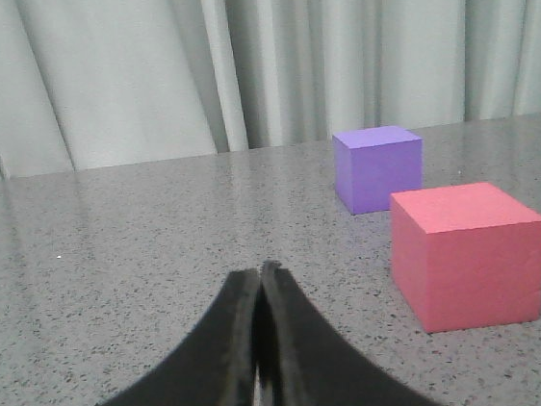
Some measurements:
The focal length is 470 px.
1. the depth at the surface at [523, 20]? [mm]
About 637 millimetres from the camera.
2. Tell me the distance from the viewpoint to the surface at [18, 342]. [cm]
Maybe 28.3 centimetres.
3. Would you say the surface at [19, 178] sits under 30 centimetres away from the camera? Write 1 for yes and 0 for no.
0
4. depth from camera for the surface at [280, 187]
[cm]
Estimated at 49.6 centimetres.
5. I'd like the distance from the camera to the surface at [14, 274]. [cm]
Roughly 36.9 centimetres from the viewpoint.
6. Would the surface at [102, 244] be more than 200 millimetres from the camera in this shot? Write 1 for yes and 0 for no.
1
